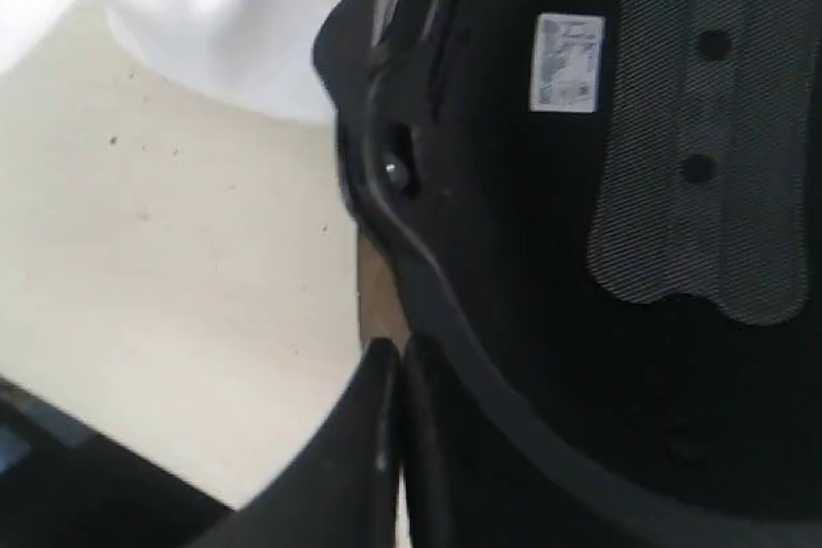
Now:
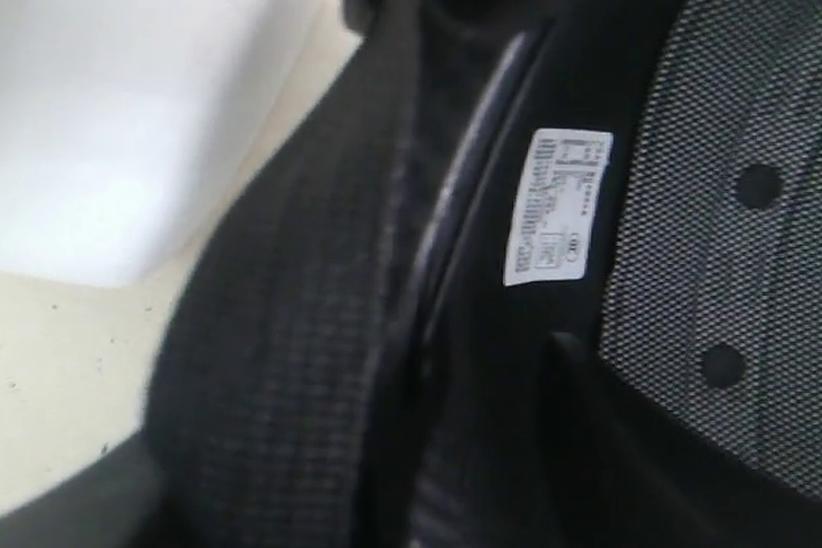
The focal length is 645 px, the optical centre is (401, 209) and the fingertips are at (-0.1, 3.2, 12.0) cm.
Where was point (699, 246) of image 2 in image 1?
[674, 88]
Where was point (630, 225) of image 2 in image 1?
[624, 74]
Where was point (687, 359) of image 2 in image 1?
[671, 163]
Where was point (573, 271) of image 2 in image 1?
[586, 107]
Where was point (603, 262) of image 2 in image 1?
[607, 101]
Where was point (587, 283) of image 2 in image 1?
[598, 115]
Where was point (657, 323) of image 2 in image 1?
[648, 139]
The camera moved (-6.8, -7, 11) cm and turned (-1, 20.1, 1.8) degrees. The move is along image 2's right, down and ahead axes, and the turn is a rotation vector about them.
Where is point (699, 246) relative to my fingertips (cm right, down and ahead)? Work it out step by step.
Match in image 1: (674, 88)
Lens distortion: small
Corrected for the turn = (674, 88) rotated by (1, -20.1, -1.8) degrees = (430, 82)
Disparity in x = 430 − 699 = -269 px
Pixels from centre = 430 − 401 = 29 px
Depth = (focal length × move right − pixels from centre × move ahead) / disparity = (645 × (-6.8) − 29 × 11) / (-269) = (-4386 − 319) / (-269) = -4705 / (-269) = 17.5 cm
Right of the camera = (x − centre x) × depth / focal length = (699 − 401) × 17.5 / 645 = 8.1 cm
Down from the camera = (y − centre y) × depth / focal length = (246 − 209) × 17.5 / 645 = 1.0 cm
Offset = (right, down, depth) − fingertips = (8.1, 1.0, 17.5) − (-0.1, 3.2, 12.0) = (8.2, -2.2, 5.5) cm
Between the fingers? no
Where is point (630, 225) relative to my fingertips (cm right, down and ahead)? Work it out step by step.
Match in image 1: (624, 74)
Lens distortion: small
Corrected for the turn = (624, 74) rotated by (1, -20.1, -1.8) degrees = (386, 67)
Disparity in x = 386 − 630 = -244 px
Pixels from centre = 386 − 401 = -15 px
Depth = (focal length × move right − pixels from centre × move ahead) / disparity = (645 × (-6.8) − (-15) × 11) / (-244) = (-4386 − (-165)) / (-244) = -4221 / (-244) = 17.3 cm
Right of the camera = (x − centre x) × depth / focal length = (630 − 401) × 17.3 / 645 = 6.1 cm
Down from the camera = (y − centre y) × depth / focal length = (225 − 209) × 17.3 / 645 = 0.4 cm
Offset = (right, down, depth) − fingertips = (6.1, 0.4, 17.3) − (-0.1, 3.2, 12.0) = (6.2, -2.8, 5.3) cm
Between the fingers? no
